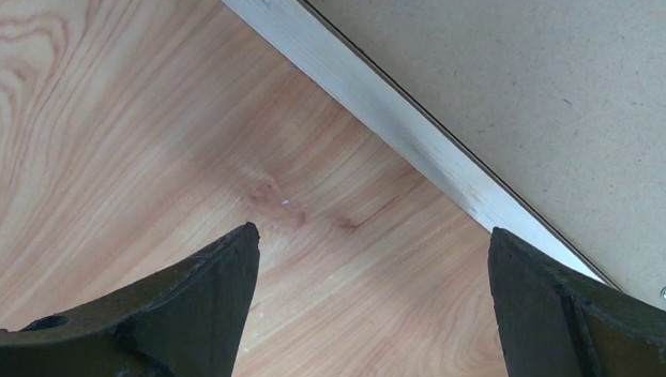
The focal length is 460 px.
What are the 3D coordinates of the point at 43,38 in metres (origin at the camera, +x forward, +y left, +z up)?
(0.167, 0.099, 0.052)

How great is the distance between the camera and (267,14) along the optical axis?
154 millimetres

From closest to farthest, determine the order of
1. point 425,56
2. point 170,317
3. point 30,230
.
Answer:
point 170,317, point 425,56, point 30,230

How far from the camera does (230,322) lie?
124 millimetres

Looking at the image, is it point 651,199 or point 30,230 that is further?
point 30,230

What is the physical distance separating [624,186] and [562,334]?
0.111 metres

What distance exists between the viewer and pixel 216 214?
0.192 m

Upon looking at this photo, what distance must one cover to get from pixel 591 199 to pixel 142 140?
175 mm

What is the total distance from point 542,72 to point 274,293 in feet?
0.465

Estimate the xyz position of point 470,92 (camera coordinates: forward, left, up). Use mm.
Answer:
(161, -49, 34)

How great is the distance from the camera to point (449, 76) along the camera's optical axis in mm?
159

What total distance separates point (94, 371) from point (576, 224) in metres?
0.173

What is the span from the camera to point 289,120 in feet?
0.565

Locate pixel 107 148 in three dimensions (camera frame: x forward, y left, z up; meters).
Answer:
(0.184, 0.085, 0.015)

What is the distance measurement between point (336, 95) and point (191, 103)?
0.175 ft

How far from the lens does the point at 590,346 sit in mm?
76

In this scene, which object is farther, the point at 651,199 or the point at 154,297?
the point at 651,199

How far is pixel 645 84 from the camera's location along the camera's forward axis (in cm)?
15.2

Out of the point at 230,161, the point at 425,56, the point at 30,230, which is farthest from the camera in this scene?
the point at 30,230

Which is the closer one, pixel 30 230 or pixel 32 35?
pixel 32 35

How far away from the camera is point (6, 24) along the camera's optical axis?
0.546 ft

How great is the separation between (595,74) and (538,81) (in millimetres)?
20

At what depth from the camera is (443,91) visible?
0.162 metres
